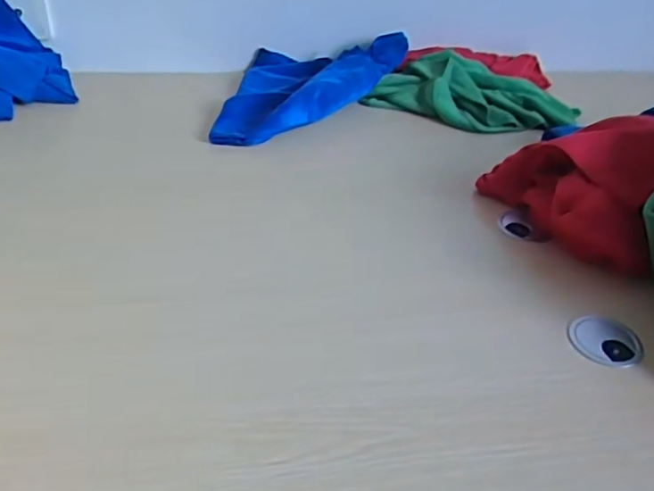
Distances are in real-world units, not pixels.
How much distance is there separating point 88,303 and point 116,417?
0.775 ft

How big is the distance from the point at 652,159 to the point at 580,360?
268mm

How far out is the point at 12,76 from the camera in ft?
3.20

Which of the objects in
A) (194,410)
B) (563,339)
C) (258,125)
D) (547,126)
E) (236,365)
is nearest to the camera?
(194,410)

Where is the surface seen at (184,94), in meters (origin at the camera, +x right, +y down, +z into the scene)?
(-0.240, -0.254, 1.027)

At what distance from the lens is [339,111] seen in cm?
102.7

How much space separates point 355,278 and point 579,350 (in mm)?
243

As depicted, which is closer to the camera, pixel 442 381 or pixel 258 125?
pixel 442 381

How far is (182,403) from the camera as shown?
54.4 cm

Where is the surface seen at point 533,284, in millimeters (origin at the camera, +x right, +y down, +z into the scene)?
(216, 41, 641)

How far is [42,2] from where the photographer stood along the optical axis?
1056 millimetres

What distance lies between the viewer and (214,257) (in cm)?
75.9

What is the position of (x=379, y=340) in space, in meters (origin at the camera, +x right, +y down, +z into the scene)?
(0.054, 0.097, 0.625)

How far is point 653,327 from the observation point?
2.085 feet

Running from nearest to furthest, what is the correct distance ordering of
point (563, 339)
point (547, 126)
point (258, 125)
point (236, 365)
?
point (563, 339), point (236, 365), point (258, 125), point (547, 126)

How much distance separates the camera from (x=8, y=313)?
67.2 centimetres

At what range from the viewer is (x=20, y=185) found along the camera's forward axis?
0.78 meters

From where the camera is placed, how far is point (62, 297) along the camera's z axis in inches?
27.85

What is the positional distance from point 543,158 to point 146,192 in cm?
51.9

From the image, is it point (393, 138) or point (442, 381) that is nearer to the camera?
point (442, 381)

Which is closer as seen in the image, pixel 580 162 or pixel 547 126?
pixel 580 162

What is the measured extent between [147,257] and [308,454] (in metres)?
0.38

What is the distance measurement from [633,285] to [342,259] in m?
0.32
